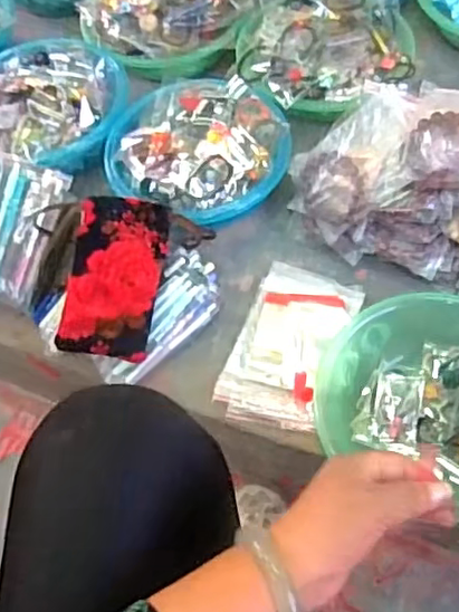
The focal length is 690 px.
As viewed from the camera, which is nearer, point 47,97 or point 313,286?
point 313,286

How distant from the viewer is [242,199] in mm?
843

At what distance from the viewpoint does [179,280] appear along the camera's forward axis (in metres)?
0.79

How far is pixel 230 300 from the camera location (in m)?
0.83

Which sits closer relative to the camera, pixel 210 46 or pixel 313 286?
pixel 313 286

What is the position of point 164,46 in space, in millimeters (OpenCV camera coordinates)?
(-82, -357, 972)

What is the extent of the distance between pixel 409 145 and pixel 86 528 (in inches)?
20.79

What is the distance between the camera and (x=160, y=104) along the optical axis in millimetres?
911

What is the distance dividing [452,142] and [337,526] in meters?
0.48

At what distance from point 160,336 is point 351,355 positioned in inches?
8.33

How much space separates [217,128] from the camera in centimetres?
85.0

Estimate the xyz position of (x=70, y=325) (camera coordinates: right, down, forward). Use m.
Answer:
(-0.159, 0.021, 0.749)

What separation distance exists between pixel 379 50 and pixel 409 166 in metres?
0.24

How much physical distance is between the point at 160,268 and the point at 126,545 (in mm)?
363

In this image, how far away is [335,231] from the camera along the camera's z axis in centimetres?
80.8

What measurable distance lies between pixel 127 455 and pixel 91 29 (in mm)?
715

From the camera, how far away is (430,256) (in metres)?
0.78

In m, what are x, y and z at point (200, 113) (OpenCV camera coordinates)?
(-0.031, -0.241, 0.874)

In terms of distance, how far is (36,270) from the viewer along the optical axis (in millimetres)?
836

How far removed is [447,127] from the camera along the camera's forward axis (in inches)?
29.03
